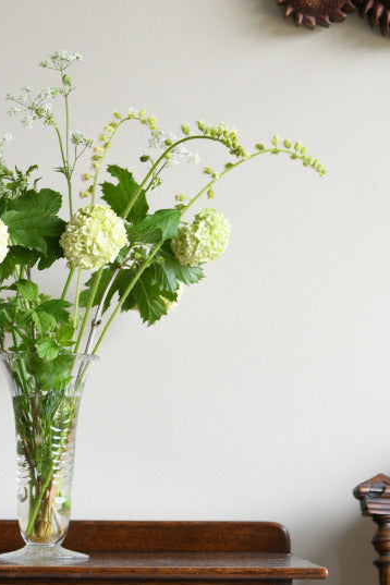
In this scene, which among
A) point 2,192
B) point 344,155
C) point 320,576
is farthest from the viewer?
point 344,155

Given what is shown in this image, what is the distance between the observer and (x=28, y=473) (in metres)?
1.45

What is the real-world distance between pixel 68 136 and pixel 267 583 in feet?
2.93

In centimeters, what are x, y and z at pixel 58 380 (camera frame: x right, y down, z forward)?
(-20, 13, 144)

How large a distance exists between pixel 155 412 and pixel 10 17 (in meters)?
0.79

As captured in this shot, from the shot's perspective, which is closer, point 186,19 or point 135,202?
point 135,202

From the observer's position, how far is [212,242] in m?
1.50

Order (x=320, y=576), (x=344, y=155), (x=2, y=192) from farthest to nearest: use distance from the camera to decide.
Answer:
(x=344, y=155) > (x=2, y=192) > (x=320, y=576)

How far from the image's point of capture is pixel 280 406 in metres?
1.78

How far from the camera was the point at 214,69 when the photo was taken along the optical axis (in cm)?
186

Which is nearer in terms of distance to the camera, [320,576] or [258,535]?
[320,576]

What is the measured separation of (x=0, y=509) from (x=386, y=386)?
74cm

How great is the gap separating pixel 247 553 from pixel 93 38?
983 millimetres

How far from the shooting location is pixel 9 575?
127 cm

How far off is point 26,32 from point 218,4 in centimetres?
36

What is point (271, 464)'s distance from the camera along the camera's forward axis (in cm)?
177

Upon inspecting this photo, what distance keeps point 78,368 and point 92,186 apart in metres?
0.30

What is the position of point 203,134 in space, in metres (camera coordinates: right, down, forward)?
(0.01, -0.26, 1.66)

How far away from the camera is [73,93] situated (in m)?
1.82

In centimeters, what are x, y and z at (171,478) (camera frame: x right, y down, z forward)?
(-4, 34, 175)

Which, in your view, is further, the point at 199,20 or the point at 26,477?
the point at 199,20

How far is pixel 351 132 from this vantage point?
1861 mm

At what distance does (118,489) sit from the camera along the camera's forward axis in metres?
1.73
